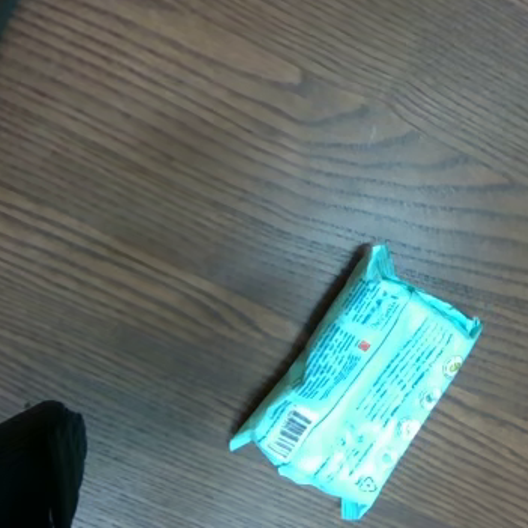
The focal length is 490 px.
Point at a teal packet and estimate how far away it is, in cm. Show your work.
Position in the image: (334, 423)
Endpoints: (294, 482), (428, 294)
Span in the image = sqrt((428 - 294)**2 + (482 - 294)**2) = 231 px
Physical span ~ 11.8 cm
Depth = focal length * physical span / span in the image = 490 * 11.8 / 231 = 25.0 cm
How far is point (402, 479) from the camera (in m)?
0.27
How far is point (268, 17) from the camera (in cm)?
25.8
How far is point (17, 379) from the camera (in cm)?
24.9
